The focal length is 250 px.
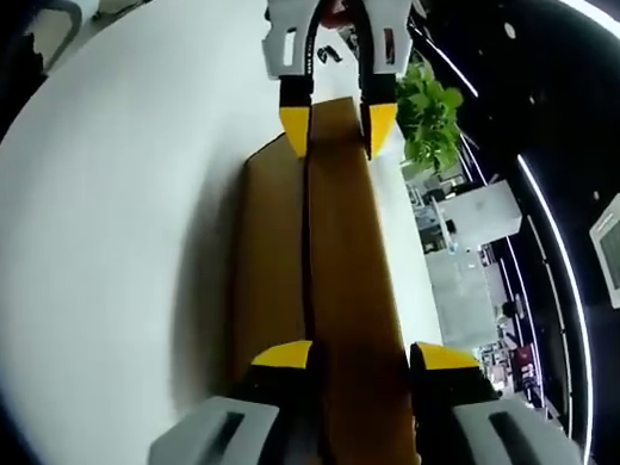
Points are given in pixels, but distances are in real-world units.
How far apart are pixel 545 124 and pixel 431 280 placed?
2957 millimetres

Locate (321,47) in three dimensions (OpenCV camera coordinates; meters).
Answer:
(0.009, -0.694, 0.760)

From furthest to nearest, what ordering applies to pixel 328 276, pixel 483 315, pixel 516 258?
1. pixel 516 258
2. pixel 483 315
3. pixel 328 276

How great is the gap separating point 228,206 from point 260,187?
0.04 metres

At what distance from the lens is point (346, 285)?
11.5cm

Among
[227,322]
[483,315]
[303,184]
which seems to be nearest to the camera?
[303,184]

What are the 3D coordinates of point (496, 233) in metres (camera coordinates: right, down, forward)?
(3.758, 0.017, 4.103)

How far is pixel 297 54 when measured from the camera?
0.13 metres

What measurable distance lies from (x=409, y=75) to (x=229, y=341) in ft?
2.48

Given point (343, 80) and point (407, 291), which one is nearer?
point (407, 291)

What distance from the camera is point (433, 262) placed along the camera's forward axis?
3.406 ft

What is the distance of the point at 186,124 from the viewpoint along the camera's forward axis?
22.1cm

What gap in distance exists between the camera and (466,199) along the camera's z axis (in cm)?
442.8

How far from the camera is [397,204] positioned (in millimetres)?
866

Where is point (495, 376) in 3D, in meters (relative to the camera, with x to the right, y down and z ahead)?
(2.227, 1.864, 2.135)

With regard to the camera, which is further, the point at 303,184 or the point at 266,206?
the point at 266,206

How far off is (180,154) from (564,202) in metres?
3.82

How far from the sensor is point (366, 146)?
174 millimetres

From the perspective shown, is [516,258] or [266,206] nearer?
[266,206]

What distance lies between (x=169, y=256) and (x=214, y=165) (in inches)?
4.32

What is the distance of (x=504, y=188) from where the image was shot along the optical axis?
3.94 m

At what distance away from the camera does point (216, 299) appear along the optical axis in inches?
7.86

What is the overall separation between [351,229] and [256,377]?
0.08 meters
